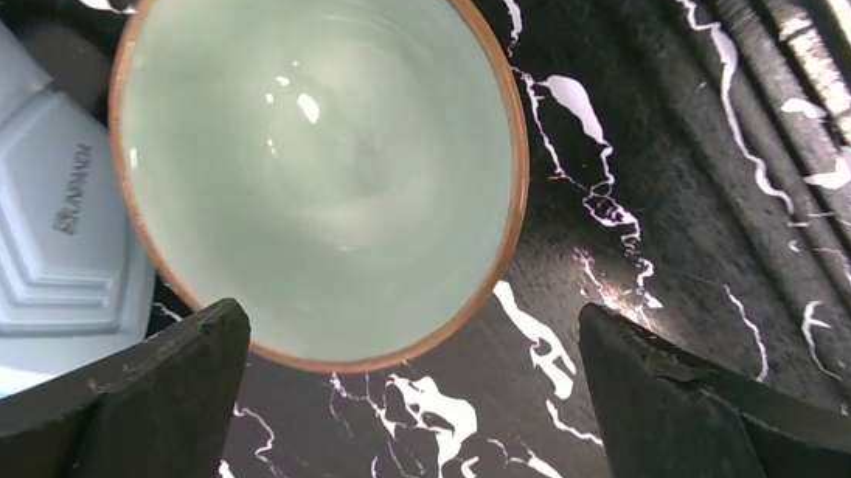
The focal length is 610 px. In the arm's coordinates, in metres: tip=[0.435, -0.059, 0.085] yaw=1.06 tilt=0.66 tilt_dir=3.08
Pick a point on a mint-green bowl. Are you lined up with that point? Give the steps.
Mint-green bowl: pixel (319, 123)
Spot straight below the gripper: (434, 294)
Offset right in the picture ≈ -0.045 m
Offset up in the picture ≈ 0.042 m
Picture right, in the arm's axes = (cos(yaw), sin(yaw)) = (cos(1.06), sin(1.06)) = (0.489, 0.872)
Picture up, in the arm's axes = (-sin(yaw), cos(yaw)) = (-0.872, 0.489)
Move = offset right × picture right + offset up × picture up = -0.045 × (0.489, 0.872) + 0.042 × (-0.872, 0.489) = (-0.059, -0.019) m
Target = tip + move = (0.435, -0.059) + (-0.059, -0.019) = (0.376, -0.078) m
Distance to move = √((-0.059)² + (-0.019)²) = 0.062 m
Lined up (within 0.02 m)? 0.062 ≥ 0.02, so no
